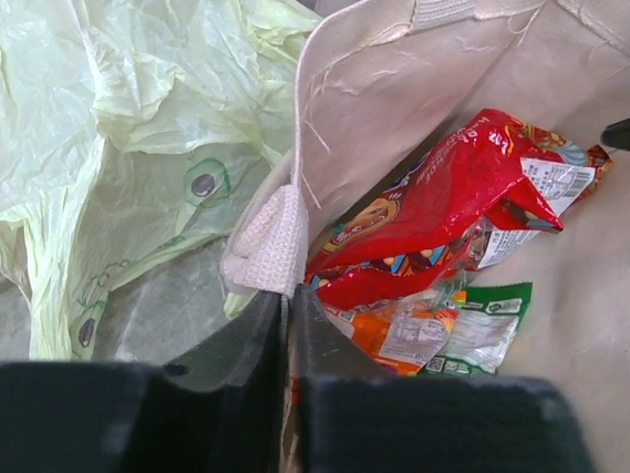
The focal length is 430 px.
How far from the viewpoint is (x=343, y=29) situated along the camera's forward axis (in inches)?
7.91

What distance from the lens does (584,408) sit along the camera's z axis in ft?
0.933

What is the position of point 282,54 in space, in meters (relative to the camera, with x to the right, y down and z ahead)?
(-0.028, -0.159, 0.380)

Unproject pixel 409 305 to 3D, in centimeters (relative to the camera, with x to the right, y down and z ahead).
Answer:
(7.6, 5.5, 35.0)

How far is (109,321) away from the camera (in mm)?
370

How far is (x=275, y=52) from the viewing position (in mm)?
375

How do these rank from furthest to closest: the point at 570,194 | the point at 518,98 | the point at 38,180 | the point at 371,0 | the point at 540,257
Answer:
1. the point at 540,257
2. the point at 570,194
3. the point at 518,98
4. the point at 38,180
5. the point at 371,0

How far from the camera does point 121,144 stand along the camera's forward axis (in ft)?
0.856

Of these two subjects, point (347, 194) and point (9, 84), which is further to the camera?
point (347, 194)

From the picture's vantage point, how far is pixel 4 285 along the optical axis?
1.168ft

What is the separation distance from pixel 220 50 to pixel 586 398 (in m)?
0.368

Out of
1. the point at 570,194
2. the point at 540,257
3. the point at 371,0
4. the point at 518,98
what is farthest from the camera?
the point at 540,257

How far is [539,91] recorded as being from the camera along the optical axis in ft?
0.968

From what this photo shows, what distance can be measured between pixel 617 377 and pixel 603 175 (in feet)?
0.492

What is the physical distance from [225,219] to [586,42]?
28.5 centimetres

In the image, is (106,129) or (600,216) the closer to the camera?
(106,129)

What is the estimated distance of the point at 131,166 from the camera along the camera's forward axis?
0.293 meters

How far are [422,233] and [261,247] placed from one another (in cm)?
14.9

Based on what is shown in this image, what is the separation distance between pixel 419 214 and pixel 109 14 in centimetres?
23.8

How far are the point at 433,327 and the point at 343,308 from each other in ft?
0.247

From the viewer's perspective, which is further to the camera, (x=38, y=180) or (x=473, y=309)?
(x=473, y=309)

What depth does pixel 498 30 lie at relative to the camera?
0.840 feet

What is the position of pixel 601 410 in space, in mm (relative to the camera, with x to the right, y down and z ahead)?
(183, 111, 276)
